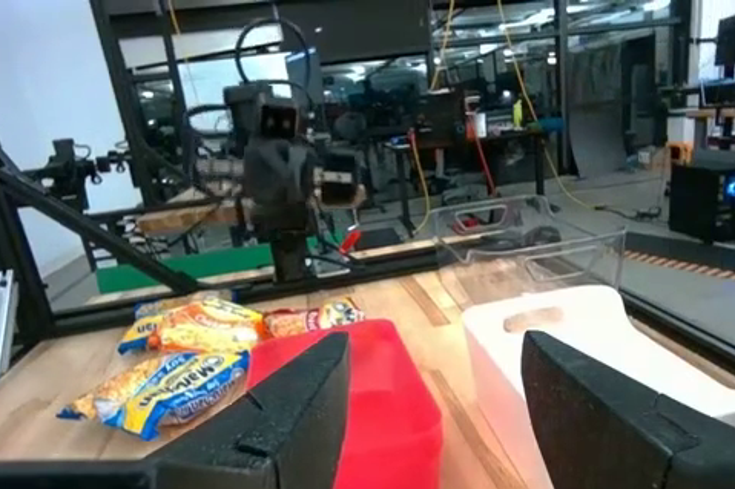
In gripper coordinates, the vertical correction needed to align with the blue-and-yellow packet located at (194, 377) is 7.7in down.
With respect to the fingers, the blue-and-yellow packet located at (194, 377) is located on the left.
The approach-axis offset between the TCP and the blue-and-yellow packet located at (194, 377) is 12.0in.
